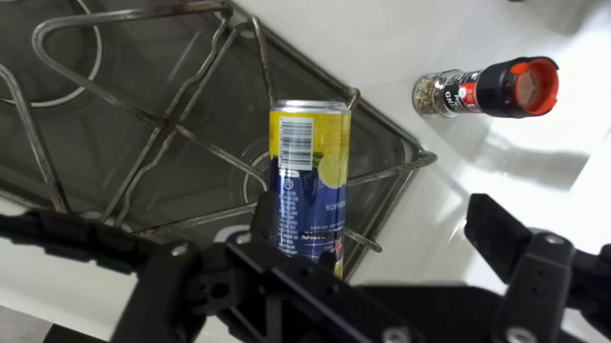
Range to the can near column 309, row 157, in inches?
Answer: 8.9in or so.
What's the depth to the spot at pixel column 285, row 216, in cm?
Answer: 23.7cm.
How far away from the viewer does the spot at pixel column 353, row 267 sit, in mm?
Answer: Somewhere near 358mm.
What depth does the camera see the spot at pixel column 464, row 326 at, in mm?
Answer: Estimated at 82mm.
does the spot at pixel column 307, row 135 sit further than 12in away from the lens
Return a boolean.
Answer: false
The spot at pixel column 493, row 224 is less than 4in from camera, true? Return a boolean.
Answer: false
